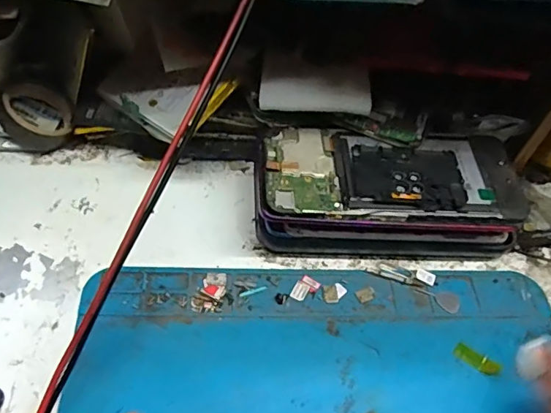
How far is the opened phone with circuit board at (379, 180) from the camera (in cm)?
30.9
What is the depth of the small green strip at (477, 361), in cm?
29.5
